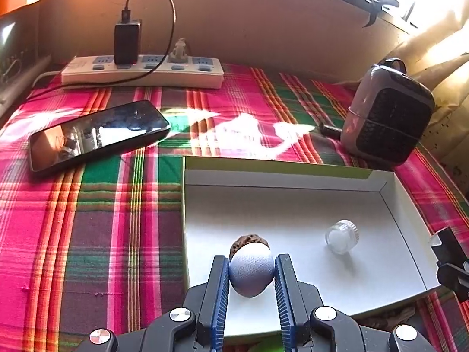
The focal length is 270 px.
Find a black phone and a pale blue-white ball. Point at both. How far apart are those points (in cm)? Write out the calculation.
Black phone: pixel (136, 124), depth ≈ 26.8 cm
Pale blue-white ball: pixel (251, 267), depth ≈ 11.2 cm
Difference in the image plane ≈ 16.7 cm
Depth difference = 26.8 − 11.2 = 15.6 cm
Distance = √(difference in the image plane² + depth difference²) = √(16.7² + 15.6²) = 22.9 cm
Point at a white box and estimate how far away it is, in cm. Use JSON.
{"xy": [289, 204], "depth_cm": 25.6}
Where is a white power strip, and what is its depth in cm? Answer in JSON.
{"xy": [198, 71], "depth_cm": 36.3}
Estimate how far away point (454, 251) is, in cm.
17.0
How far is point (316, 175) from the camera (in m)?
0.263
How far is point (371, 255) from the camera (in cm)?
23.8
